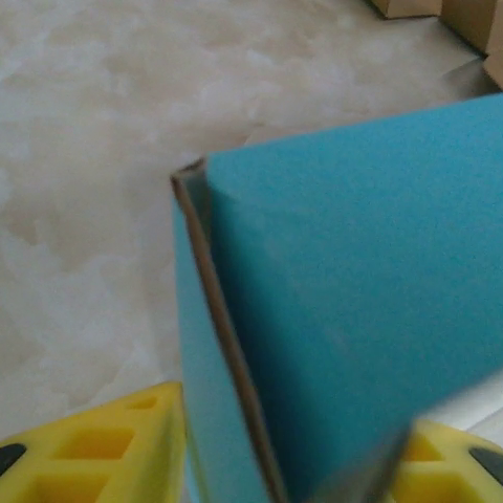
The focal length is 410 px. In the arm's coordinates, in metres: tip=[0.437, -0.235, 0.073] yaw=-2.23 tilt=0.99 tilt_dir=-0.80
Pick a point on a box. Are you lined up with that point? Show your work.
Box: at (490, 25)
Going straight down, the gripper lands at: (209, 433)
Offset right in the image ≈ 0.162 m
Offset up in the image ≈ 0.240 m
Image right, in the arm's axes = (cos(yaw), sin(yaw)) = (cos(-2.23), sin(-2.23)) = (-0.612, -0.790)
Image up, in the arm's axes = (-sin(yaw), cos(yaw)) = (0.790, -0.612)
Move = offset right × image right + offset up × image up = 0.162 × (-0.612, -0.790) + 0.240 × (0.790, -0.612) = (0.090, -0.275) m
New position = tip + move = (0.437, -0.235) + (0.090, -0.275) = (0.527, -0.510) m
Length of the move = √(0.090² + (-0.275)²) = 0.289 m
Lined up (within 0.02 m)? 0.289 ≥ 0.02, so no
